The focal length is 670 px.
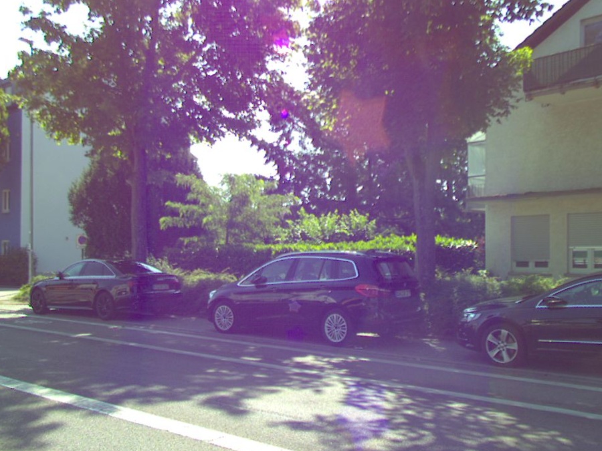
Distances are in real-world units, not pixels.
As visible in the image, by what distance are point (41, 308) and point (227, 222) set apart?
6929 millimetres

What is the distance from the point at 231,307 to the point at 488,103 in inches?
241

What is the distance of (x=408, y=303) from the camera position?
37.4 ft

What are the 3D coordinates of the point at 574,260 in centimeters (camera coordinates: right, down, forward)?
(788, 98, 1944)

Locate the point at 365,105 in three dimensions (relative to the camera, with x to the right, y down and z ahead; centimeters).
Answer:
(133, -242, 1394)

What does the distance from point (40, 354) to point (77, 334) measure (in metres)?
3.28

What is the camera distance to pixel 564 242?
1955 centimetres

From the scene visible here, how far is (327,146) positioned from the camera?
3508cm

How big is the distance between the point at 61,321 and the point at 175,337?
4.48 metres

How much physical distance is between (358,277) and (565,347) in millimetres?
3630

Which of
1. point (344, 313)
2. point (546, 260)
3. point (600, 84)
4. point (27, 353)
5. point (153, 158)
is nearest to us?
point (27, 353)

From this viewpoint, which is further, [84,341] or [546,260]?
[546,260]

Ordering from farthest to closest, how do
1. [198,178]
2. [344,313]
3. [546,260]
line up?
[198,178]
[546,260]
[344,313]

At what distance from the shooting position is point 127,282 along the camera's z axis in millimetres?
15092

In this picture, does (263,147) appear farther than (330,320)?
Yes

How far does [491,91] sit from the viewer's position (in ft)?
42.4

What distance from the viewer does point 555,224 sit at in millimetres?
19764

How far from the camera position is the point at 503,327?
31.0 feet

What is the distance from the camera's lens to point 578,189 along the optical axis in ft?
63.2

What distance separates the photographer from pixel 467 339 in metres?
10.2

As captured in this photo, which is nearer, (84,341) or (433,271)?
(84,341)

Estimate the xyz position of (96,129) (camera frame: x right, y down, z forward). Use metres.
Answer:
(-6.19, -2.83, 20.10)

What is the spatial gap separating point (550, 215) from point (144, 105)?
12170mm
